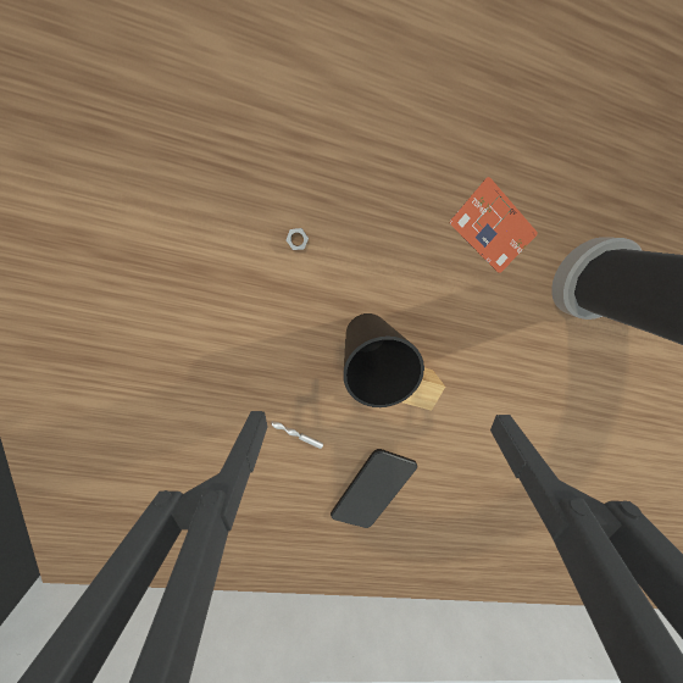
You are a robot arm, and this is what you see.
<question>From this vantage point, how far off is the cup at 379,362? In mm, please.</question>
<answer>Roughly 312 mm</answer>
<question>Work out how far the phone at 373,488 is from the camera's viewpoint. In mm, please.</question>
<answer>Roughly 426 mm</answer>
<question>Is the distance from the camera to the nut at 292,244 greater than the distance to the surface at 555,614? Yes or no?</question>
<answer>No</answer>
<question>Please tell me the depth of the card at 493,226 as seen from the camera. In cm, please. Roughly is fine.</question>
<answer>Roughly 29 cm</answer>
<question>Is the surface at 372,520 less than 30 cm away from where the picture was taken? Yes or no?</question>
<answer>No</answer>
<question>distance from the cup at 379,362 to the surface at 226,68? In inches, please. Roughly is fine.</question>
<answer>Roughly 12 in</answer>
